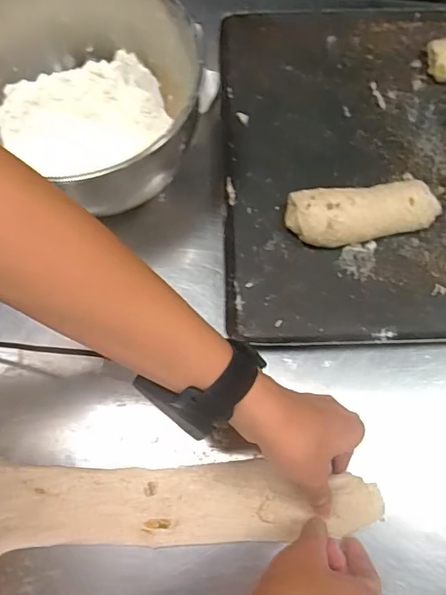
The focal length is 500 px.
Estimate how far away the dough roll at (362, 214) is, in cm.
49.9
